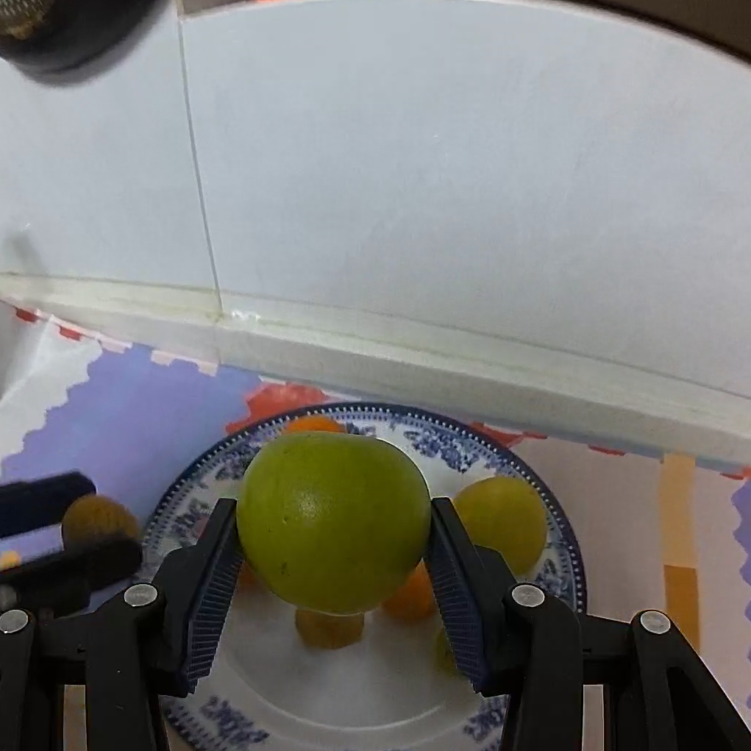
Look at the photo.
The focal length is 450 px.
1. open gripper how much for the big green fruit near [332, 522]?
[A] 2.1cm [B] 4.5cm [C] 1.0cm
[B] 4.5cm
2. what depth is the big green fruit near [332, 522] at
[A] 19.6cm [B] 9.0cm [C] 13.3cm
[B] 9.0cm
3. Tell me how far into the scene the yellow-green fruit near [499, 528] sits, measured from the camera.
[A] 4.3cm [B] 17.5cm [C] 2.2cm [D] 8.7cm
[B] 17.5cm
